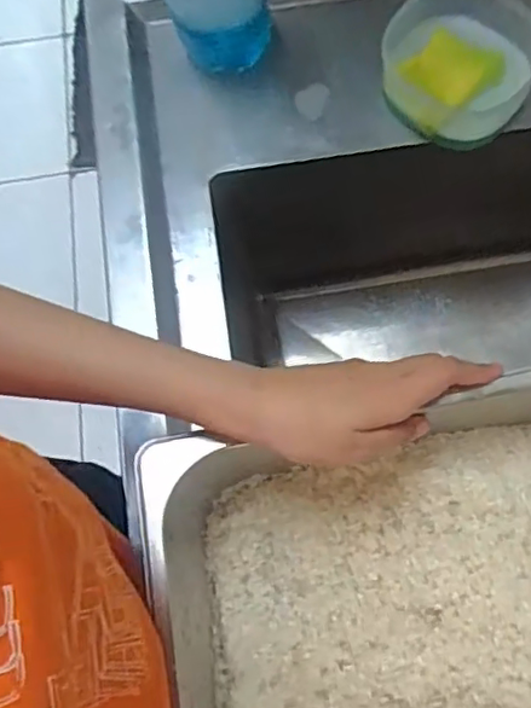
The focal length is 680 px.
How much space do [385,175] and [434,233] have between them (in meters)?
0.160

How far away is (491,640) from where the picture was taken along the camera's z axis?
1.315 feet

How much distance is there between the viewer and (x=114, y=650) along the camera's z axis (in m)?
0.318

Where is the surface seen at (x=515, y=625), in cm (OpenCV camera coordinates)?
(15.5, 16.7, 40.0)

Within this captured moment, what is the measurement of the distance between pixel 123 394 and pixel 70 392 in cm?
3.1

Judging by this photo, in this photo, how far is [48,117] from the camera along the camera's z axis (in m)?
1.661

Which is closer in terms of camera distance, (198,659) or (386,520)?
(198,659)

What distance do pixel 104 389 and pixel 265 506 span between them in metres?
0.158

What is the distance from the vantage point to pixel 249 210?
705 millimetres

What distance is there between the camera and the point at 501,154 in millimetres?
634

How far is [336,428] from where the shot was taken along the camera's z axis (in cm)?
38.1

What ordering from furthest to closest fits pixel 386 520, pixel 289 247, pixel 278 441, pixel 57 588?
pixel 289 247
pixel 386 520
pixel 278 441
pixel 57 588

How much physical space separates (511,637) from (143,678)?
0.217 m

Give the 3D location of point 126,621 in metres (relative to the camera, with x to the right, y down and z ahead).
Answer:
(-0.064, 0.128, 0.337)

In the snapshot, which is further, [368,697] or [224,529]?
[224,529]

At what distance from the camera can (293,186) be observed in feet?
2.176

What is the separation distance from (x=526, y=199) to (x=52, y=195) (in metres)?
1.176

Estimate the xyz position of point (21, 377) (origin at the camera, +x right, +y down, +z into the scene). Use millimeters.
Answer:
(-130, 13, 392)

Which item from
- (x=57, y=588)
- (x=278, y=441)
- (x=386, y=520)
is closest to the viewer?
(x=57, y=588)

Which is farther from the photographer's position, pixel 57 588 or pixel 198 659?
pixel 198 659

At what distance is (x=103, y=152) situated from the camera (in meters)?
0.630

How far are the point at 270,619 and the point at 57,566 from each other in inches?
8.92

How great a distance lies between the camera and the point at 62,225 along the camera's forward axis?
64.56 inches
